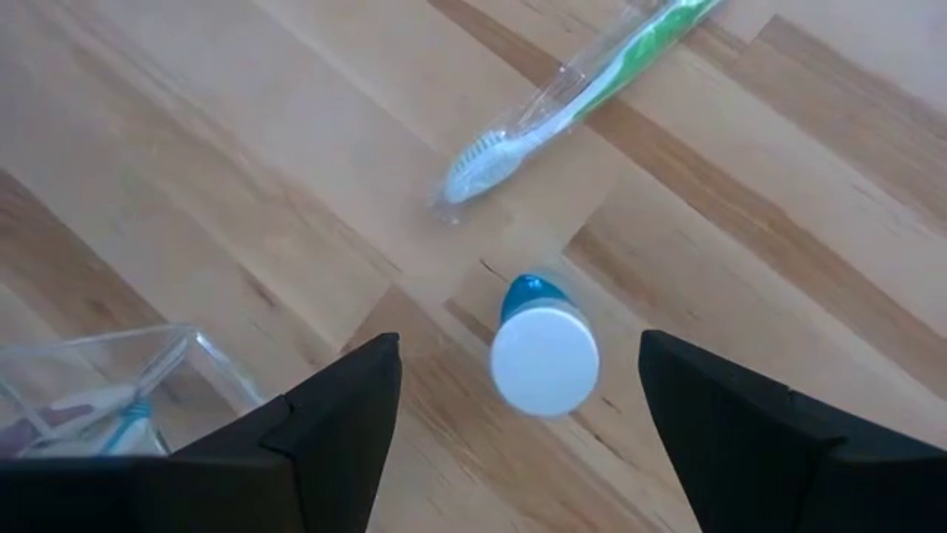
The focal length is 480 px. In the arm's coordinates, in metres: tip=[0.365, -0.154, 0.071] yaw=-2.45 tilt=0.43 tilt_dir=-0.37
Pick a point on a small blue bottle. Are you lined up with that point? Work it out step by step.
Small blue bottle: pixel (543, 353)
Where the gripper would land: (529, 348)
Gap right in the picture ≈ 0.003 m
Gap up in the picture ≈ 0.001 m
Picture right, in the arm's axes = (cos(yaw), sin(yaw)) = (cos(-2.45), sin(-2.45)) = (-0.770, -0.638)
Picture up, in the arm's axes = (-sin(yaw), cos(yaw)) = (0.638, -0.770)
Move = gap right × picture right + gap up × picture up = 0.003 × (-0.770, -0.638) + 0.001 × (0.638, -0.770) = (-0.002, -0.003) m
Target = tip + move = (0.365, -0.154) + (-0.002, -0.003) = (0.363, -0.157) m
Length of the move = √((-0.002)² + (-0.003)²) = 0.004 m
Lined up (within 0.02 m)? 0.004 < 0.02, so yes
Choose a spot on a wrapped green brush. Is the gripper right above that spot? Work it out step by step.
Wrapped green brush: pixel (580, 101)
Where the gripper would land: (529, 348)
Gap right in the picture ≈ 0.010 m
Gap up in the picture ≈ 0.078 m
Picture right, in the arm's axes = (cos(yaw), sin(yaw)) = (cos(-2.45), sin(-2.45)) = (-0.770, -0.638)
Picture up, in the arm's axes = (-sin(yaw), cos(yaw)) = (0.638, -0.770)
Move = gap right × picture right + gap up × picture up = 0.010 × (-0.770, -0.638) + 0.078 × (0.638, -0.770) = (0.042, -0.066) m
Target = tip + move = (0.365, -0.154) + (0.042, -0.066) = (0.407, -0.220) m
Length of the move = √(0.042² + (-0.066)²) = 0.078 m
Lined up (within 0.02 m)? 0.078 ≥ 0.02, so no
